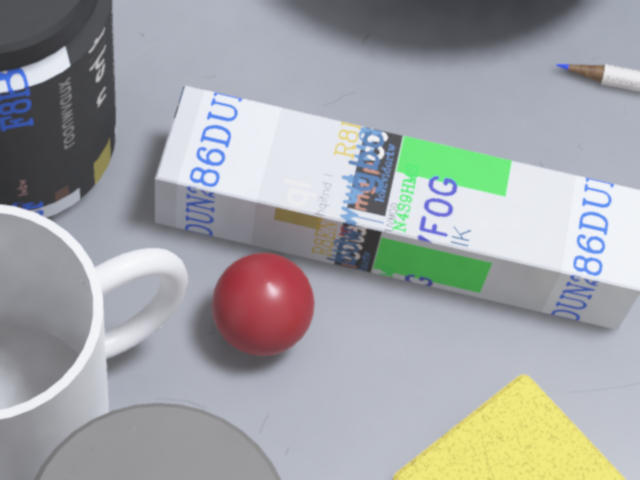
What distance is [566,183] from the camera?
2.074 feet

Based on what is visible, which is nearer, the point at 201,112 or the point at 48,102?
the point at 48,102

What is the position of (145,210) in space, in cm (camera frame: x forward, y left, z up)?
(65.0, 7.2, 1.2)

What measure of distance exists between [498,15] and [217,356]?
212 mm

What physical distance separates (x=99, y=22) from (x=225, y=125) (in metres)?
0.081

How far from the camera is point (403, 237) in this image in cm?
61.5

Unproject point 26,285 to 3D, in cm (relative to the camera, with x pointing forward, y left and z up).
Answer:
(58.4, 10.8, -1.7)

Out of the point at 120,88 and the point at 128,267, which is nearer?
the point at 128,267

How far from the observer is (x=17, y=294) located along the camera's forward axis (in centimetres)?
59.2

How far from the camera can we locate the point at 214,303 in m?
0.605

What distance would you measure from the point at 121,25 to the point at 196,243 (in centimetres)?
11.3

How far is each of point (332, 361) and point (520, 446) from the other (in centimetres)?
8.5

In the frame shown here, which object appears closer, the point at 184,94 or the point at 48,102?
the point at 48,102

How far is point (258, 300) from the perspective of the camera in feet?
1.945

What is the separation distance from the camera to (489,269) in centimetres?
62.3

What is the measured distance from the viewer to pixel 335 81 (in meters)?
0.690

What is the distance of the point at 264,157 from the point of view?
24.59 inches

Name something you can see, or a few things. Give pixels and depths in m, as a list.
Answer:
- ball (263, 304): 0.593 m
